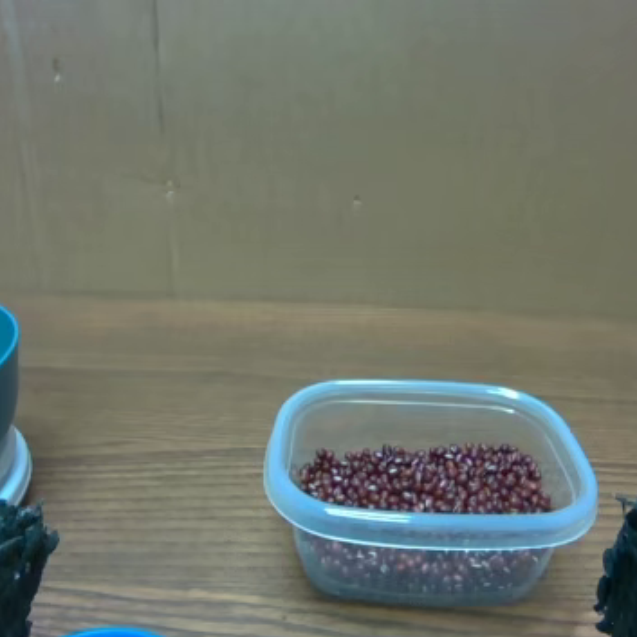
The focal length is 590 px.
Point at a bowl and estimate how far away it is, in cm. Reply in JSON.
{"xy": [381, 556], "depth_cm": 26.3}
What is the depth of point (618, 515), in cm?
35.8
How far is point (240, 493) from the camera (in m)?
0.363
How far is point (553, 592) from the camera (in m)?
0.304
